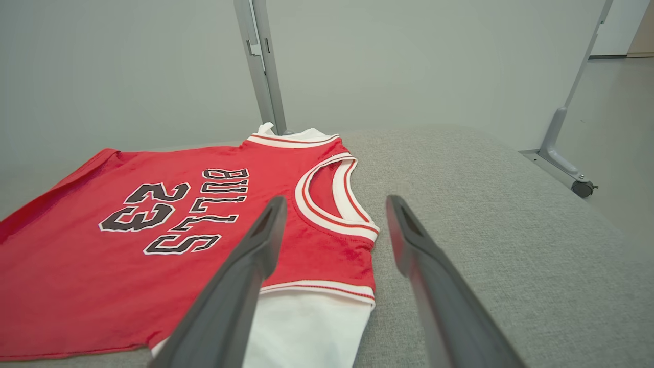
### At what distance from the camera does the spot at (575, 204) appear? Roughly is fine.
27 centimetres

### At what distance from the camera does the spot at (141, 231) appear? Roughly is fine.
25 centimetres

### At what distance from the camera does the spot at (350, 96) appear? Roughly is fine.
75 centimetres

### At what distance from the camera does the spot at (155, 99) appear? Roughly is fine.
69 centimetres

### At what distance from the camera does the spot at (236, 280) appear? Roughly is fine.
7 centimetres

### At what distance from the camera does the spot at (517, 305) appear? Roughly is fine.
18 centimetres

